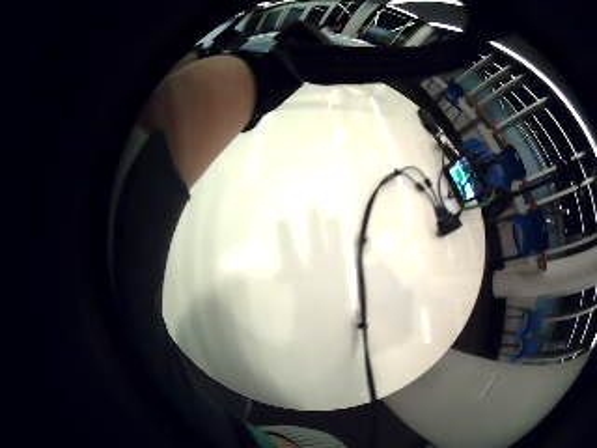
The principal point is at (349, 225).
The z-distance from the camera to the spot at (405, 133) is 367 millimeters.
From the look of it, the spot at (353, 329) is 194 millimeters from the camera.
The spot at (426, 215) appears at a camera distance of 297 millimeters.
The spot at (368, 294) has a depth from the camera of 212 millimeters.
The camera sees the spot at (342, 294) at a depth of 201 millimeters.
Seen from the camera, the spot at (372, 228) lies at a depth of 244 millimeters.
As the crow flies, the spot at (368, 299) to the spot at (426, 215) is 206 millimeters.
